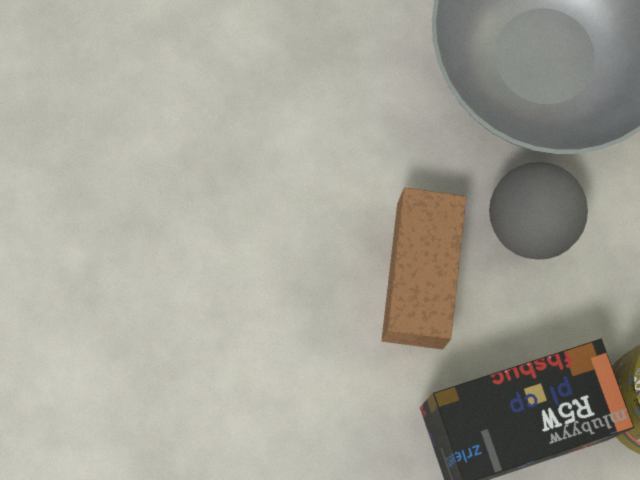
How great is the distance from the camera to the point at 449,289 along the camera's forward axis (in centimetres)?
115.0

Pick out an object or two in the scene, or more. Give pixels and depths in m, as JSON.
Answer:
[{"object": "box", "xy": [424, 268], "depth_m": 1.153}]

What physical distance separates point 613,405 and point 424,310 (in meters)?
0.138

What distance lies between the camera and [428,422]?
1160mm

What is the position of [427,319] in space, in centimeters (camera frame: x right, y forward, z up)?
(7.1, 114.5, -5.3)

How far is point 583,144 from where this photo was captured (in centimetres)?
118.7

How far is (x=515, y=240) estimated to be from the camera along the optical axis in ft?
3.806

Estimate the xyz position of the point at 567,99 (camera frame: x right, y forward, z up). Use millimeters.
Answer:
(176, 1229, 100)

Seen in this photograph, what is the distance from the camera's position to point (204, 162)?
1208 millimetres

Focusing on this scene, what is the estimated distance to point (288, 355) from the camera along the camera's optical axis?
1.182 metres

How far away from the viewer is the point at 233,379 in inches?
46.31

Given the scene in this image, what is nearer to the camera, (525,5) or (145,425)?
(145,425)

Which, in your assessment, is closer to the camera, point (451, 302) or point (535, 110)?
point (451, 302)

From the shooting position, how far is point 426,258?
45.44 inches

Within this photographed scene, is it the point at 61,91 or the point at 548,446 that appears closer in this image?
the point at 548,446

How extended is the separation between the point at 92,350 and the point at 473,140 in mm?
304

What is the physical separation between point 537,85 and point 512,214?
0.123m

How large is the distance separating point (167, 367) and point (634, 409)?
0.313m
